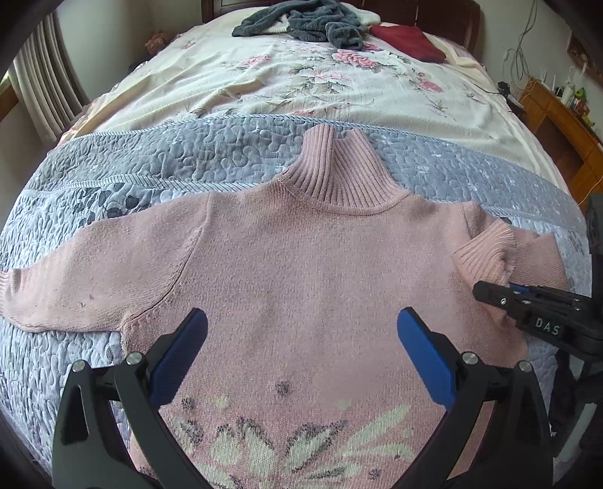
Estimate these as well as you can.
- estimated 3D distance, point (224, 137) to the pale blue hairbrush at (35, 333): Not visible
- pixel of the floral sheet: (302, 82)
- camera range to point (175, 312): 19.2 centimeters
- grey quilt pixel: (112, 165)
